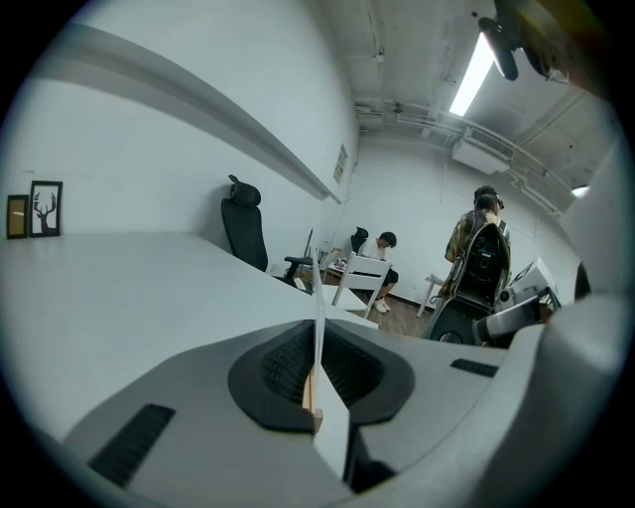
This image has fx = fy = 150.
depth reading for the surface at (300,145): 105.1 centimeters.
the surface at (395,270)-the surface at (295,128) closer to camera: The surface at (295,128).
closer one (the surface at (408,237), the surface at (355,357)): The surface at (355,357).
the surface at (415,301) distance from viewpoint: 223.3 centimeters.
